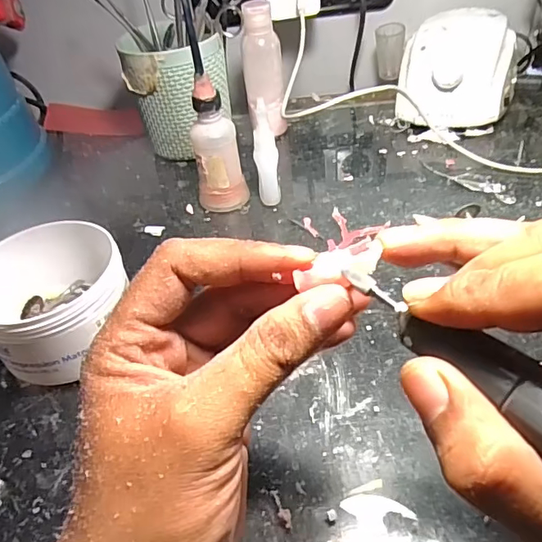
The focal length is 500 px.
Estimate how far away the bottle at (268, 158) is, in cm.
41.1
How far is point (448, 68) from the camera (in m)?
0.467
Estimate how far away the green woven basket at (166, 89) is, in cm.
49.4
